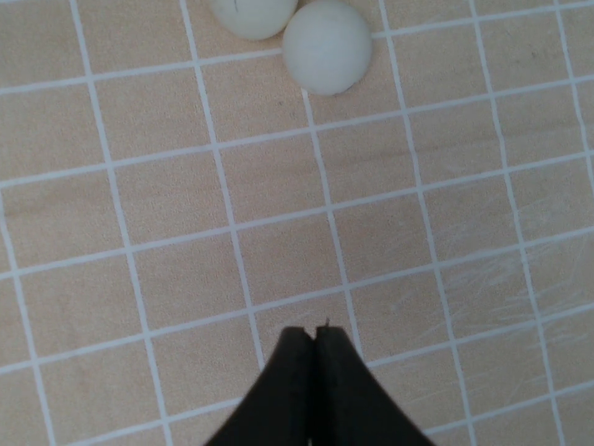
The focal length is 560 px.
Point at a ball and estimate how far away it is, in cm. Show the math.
Location: (327, 42)
Endpoints: (283, 47), (372, 47)
Size in pixels = 372 - 283 = 89 px
Physical size ~ 3.9 cm
Depth = focal length * physical size / size in pixels = 560 * 3.9 / 89 = 24.5 cm
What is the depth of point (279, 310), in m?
0.26
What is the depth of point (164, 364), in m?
0.25
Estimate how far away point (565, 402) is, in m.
0.29
